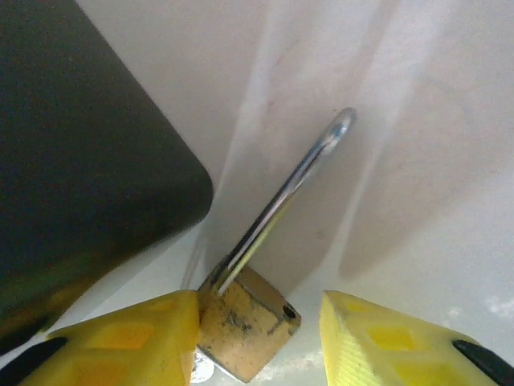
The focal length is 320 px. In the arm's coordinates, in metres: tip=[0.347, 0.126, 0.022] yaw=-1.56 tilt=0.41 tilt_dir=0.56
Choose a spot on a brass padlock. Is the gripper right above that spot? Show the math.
Brass padlock: at (245, 322)
Where the gripper would land: (260, 305)
Gap right in the picture ≈ -0.003 m
Gap up in the picture ≈ -0.003 m
Picture right, in the arm's axes = (cos(yaw), sin(yaw)) = (cos(-1.56), sin(-1.56)) = (0.011, -1.000)
Picture up, in the arm's axes = (-sin(yaw), cos(yaw)) = (1.000, 0.011)
Move = gap right × picture right + gap up × picture up = -0.003 × (0.011, -1.000) + (-0.003) × (1.000, 0.011) = (-0.003, 0.003) m
Target = tip + move = (0.347, 0.126) + (-0.003, 0.003) = (0.344, 0.129) m
Distance to move = √((-0.003)² + 0.003²) = 0.004 m
Lined up (within 0.02 m)? 0.004 < 0.02, so yes
